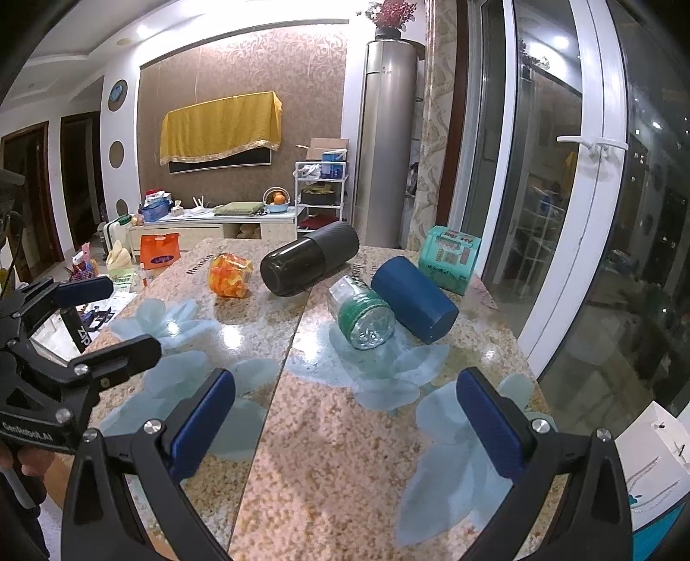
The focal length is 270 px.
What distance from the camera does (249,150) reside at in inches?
69.97

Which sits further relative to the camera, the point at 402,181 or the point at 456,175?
the point at 402,181

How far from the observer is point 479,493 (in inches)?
6.42

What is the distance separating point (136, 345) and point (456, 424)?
27.4 centimetres

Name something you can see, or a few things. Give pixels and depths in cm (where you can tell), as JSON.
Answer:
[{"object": "speckled table", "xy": [324, 432], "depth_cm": 22.2}, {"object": "black tumbler", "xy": [309, 260], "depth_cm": 40.2}, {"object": "green band", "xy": [361, 312]}, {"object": "orange patterned jar", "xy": [230, 275], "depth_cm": 36.2}, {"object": "teal box", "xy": [450, 259], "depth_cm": 40.3}, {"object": "dark blue cup", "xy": [413, 299], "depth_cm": 33.0}]

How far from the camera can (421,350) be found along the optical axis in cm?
32.2

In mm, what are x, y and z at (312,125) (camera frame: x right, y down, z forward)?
(-271, -1296, 1731)

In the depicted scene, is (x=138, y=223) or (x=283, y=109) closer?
(x=283, y=109)

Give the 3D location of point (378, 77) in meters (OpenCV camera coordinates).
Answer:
(0.193, -1.340, 1.224)

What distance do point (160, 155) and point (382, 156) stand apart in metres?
1.947

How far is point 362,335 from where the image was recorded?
0.301 m

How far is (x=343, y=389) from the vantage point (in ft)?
0.876

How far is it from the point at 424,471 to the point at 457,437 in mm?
51

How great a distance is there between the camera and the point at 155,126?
1604mm

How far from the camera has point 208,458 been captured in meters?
0.180

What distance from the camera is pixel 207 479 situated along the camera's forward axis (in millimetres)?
162

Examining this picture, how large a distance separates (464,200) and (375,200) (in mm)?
575

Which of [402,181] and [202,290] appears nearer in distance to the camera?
[202,290]
